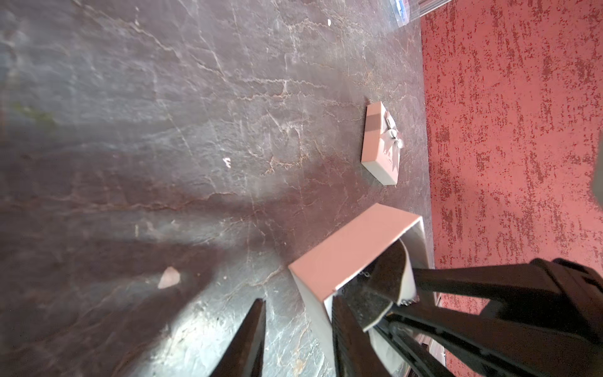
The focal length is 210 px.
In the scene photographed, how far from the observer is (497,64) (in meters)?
0.490

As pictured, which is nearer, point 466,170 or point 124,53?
point 124,53

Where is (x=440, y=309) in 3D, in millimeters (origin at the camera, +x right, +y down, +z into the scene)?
(65, 52, 97)

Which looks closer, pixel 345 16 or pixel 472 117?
pixel 345 16

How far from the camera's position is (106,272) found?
8.0 centimetres

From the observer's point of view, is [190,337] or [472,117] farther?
[472,117]

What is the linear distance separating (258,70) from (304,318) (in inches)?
6.67

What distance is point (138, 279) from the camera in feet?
0.285

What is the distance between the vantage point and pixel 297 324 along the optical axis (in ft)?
0.510

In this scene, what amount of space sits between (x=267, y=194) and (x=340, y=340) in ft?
0.286

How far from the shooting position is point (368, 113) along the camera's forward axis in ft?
0.865

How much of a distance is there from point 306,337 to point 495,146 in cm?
59.5

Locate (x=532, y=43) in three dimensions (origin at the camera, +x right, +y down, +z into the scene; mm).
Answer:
(501, -290, 455)

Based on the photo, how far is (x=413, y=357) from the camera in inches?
4.18

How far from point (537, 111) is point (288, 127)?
60.3 centimetres

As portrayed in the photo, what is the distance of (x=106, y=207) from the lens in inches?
3.17

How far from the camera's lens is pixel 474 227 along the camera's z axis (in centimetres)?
52.2

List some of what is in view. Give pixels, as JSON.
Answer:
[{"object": "pale padded insert", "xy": [393, 274]}]
